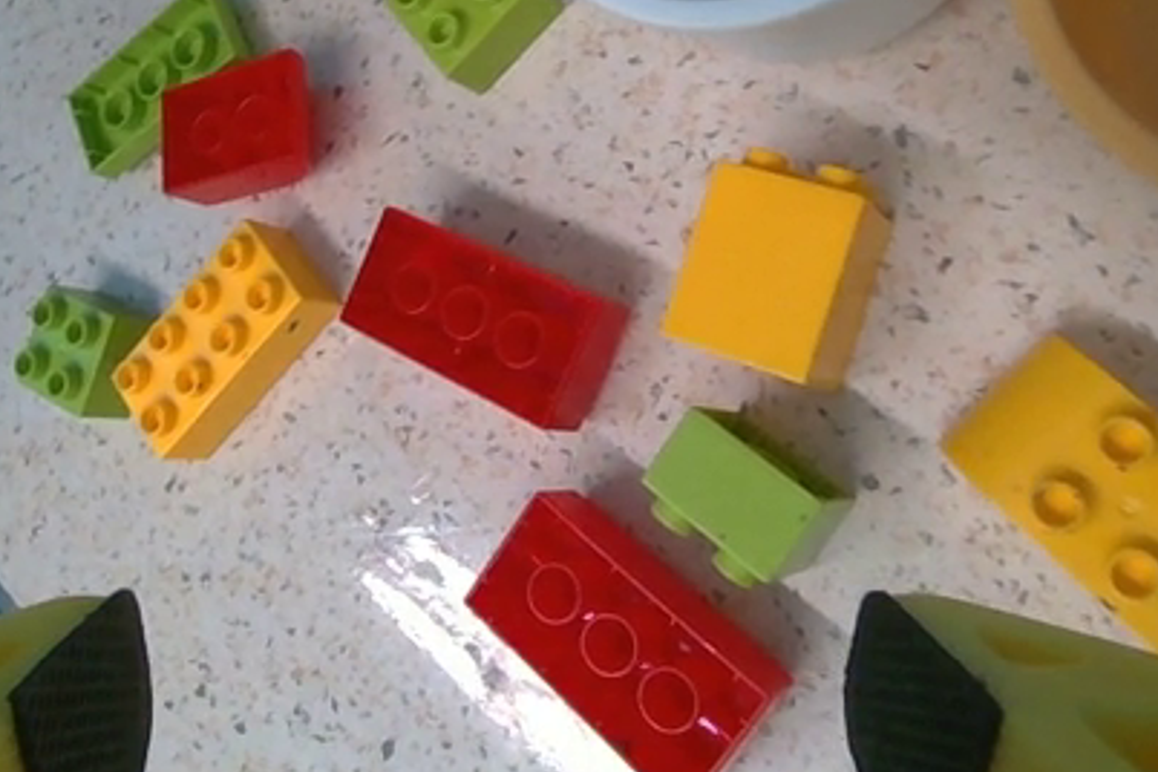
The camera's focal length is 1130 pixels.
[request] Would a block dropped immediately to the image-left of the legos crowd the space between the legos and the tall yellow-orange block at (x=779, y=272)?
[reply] no
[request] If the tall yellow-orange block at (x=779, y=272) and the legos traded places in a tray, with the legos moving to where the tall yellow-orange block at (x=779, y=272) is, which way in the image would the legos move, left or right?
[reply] right
